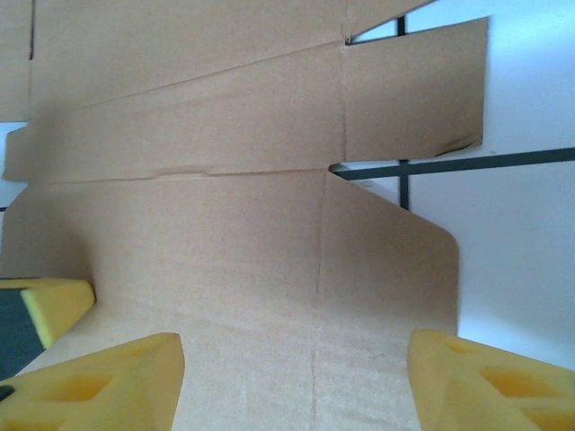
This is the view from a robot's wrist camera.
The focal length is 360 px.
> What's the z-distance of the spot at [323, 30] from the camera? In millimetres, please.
I'd say 148 millimetres.
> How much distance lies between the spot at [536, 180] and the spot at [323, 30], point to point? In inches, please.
Somewhere around 3.9 inches.
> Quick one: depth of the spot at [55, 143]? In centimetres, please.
Maybe 26.7 centimetres.
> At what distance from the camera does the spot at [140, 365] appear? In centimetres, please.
Depth: 7.2 centimetres.
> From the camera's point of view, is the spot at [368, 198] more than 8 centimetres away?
yes
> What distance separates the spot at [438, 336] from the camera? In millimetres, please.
I'd estimate 84 millimetres.
